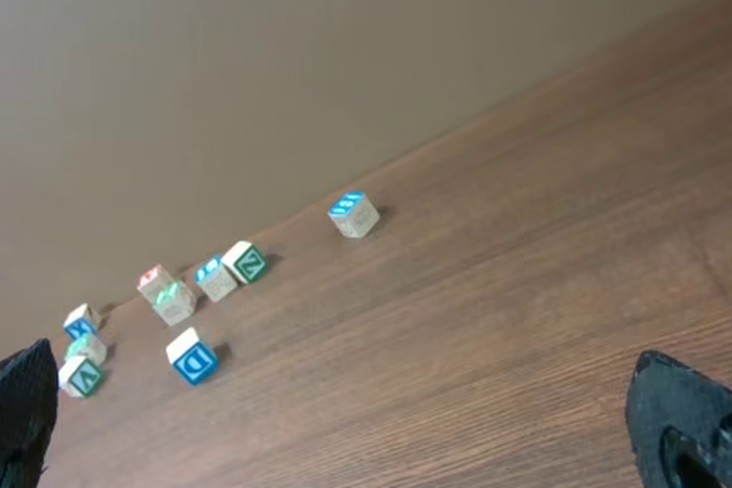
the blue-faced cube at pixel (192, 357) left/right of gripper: left
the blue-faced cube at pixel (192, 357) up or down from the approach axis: down
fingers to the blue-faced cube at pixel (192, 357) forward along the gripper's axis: 0.310 m
